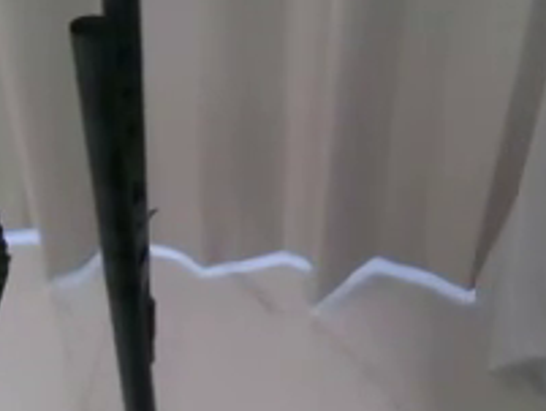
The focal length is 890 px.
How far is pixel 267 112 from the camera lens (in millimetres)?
1298

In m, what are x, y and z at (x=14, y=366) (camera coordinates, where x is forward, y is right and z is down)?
(1.276, -0.377, 0.237)

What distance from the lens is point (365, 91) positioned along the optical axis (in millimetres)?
1220

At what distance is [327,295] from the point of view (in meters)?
1.41

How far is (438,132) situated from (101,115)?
824 mm

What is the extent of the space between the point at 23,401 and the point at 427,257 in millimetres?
656

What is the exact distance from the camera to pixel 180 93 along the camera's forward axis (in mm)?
1274

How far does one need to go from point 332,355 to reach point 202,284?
0.840 ft

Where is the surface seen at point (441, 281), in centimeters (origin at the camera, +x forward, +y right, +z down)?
(143.2, 27.9, 12.7)

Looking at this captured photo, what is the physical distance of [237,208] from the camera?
1.40 m

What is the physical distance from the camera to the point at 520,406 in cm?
124.4

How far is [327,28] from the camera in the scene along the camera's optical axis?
1176 millimetres

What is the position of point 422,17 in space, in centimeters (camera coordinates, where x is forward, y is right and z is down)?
(117.1, 19.8, -24.5)

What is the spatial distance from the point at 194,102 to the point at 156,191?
0.652 ft

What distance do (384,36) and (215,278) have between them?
49.7 centimetres

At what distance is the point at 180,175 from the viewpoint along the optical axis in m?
1.37

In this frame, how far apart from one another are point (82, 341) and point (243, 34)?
516 mm

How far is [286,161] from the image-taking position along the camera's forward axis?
1364mm
